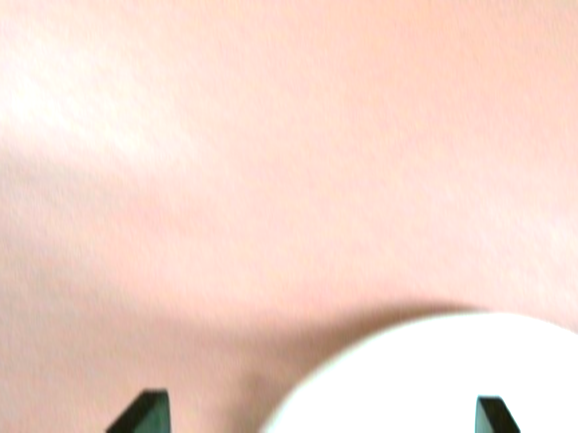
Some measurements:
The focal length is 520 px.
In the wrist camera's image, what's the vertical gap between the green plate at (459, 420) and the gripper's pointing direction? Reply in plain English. The TCP, moving up or down in the tool frame to center on the green plate at (459, 420), needs to go 2.7 centimeters down.
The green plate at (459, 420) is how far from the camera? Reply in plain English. In camera coordinates, the green plate at (459, 420) has a depth of 22.2 centimeters.
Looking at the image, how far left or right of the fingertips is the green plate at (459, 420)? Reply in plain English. The left-right offset of the green plate at (459, 420) with respect to the end effector is 5.5 centimeters to the right.
